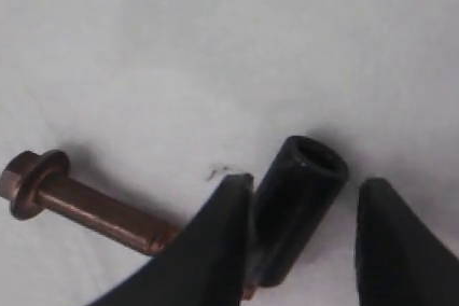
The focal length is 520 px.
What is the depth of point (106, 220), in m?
0.14
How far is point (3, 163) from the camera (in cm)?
15.6
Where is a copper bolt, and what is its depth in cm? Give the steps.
Pixel: (35, 182)
Endpoints: (2, 174), (157, 217)
Span in pixels = sqrt((157 - 2)**2 + (217 - 174)**2) = 161 px
True span ~ 4.3 cm
Distance from the camera = focal length * true span / span in pixels = 520 * 4.3 / 161 = 13.9 cm
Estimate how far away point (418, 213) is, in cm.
12.8
